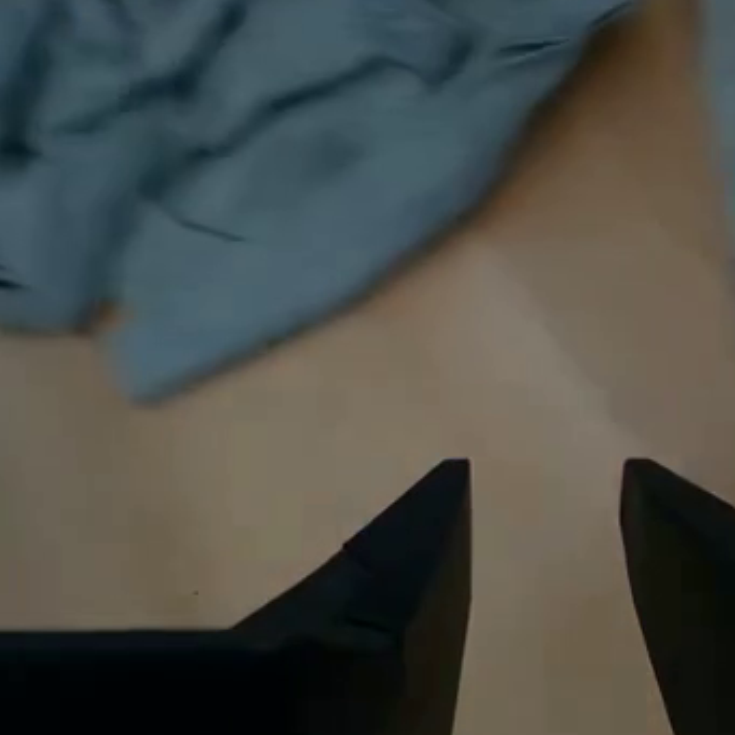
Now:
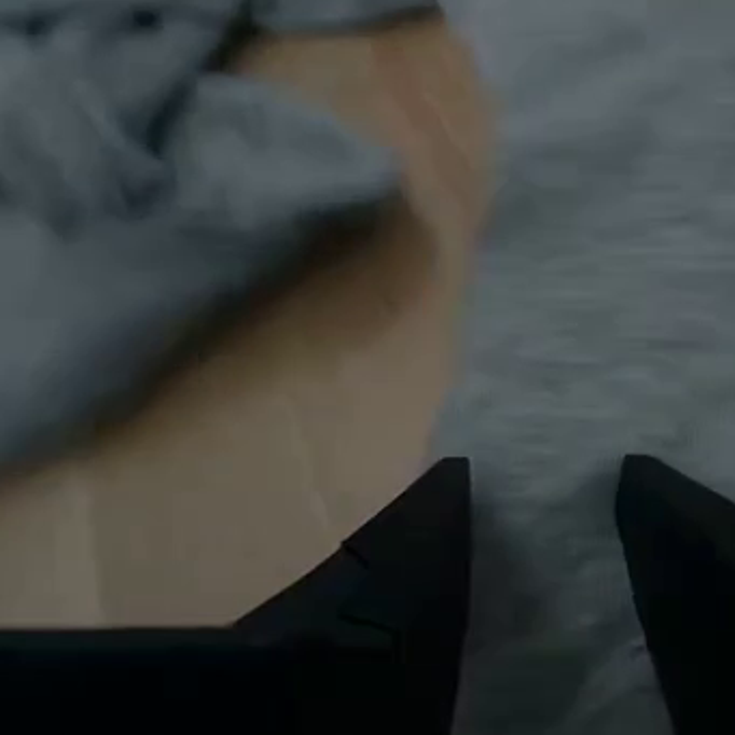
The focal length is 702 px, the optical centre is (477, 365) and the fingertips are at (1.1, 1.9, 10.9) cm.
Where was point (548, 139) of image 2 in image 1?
out of view
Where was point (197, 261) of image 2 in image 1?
[518, 85]
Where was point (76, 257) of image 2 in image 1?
[437, 102]
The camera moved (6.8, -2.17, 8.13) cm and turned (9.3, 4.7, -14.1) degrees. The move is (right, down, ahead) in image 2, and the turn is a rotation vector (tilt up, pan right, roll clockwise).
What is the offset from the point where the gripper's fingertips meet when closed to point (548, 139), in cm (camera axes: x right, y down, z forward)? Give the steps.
In image 1: out of view, so can't triangulate
Depth by eye ≈ 13.9 cm
Right of the camera = (x - centre x) × depth / focal length = (548 - 477) × 13.9 / 702 = 1.4 cm
Down from the camera = (y - centre y) × depth / focal length = (139 - 365) × 13.9 / 702 = -4.5 cm
Offset = (right, down, depth) - fingertips = (1.4, -4.5, 13.9) - (1.1, 1.9, 10.9) = (0.3, -6.4, 3.0) cm
Is that point where the fingertips would close? no
